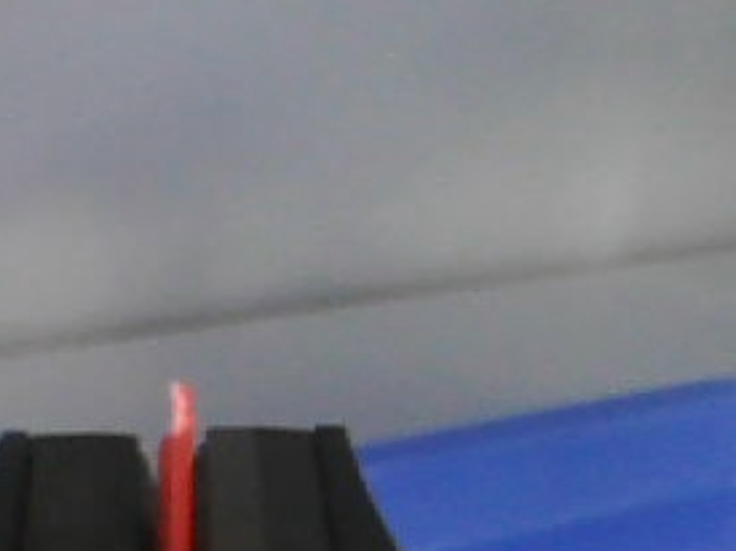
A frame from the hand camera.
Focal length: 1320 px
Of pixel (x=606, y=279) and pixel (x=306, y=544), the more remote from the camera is pixel (x=606, y=279).
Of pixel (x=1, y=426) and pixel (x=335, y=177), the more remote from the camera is pixel (x=335, y=177).
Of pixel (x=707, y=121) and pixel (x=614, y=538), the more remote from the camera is pixel (x=707, y=121).
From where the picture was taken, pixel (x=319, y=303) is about 63 centimeters away.
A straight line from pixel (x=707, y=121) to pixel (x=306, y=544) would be 63 centimeters long.
